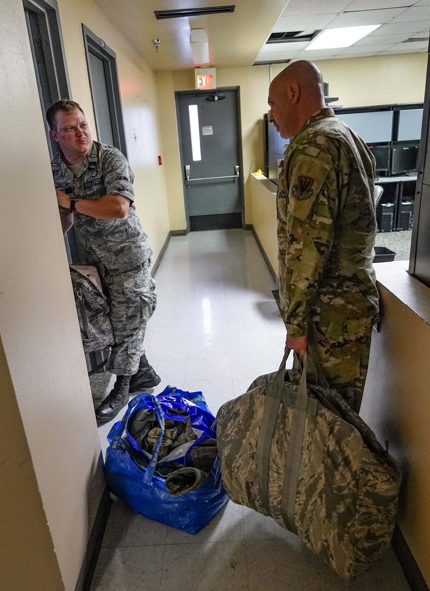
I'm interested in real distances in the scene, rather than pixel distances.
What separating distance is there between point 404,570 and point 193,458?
0.74 metres

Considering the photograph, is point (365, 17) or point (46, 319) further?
point (365, 17)

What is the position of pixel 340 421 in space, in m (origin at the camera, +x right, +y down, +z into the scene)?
(0.35, 0.35, 1.18)

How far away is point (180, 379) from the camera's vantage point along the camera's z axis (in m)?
2.44

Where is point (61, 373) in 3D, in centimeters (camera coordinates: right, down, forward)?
(-45, 23, 124)

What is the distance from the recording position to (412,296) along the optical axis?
49.2 inches

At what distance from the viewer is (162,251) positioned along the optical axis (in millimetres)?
5414

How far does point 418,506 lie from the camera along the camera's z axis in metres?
1.21

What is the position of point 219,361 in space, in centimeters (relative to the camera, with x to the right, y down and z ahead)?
(3, 41, 264)

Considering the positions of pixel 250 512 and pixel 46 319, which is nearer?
pixel 46 319

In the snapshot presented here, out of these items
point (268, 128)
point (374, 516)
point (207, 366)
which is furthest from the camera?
point (268, 128)

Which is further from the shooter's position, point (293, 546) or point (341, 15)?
point (341, 15)

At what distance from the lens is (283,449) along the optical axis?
1253 mm

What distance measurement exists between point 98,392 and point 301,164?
178 centimetres

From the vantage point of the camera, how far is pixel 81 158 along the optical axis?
1934 mm

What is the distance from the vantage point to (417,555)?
4.02 ft

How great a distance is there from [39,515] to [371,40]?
224 inches

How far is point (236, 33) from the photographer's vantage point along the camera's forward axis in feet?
13.6

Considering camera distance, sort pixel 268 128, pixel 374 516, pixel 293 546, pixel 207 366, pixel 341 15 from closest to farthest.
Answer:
pixel 374 516, pixel 293 546, pixel 207 366, pixel 341 15, pixel 268 128

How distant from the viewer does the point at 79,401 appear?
1389 millimetres

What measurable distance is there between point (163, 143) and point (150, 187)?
1.68m

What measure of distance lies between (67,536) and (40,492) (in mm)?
245

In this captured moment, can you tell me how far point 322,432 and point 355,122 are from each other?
541 cm
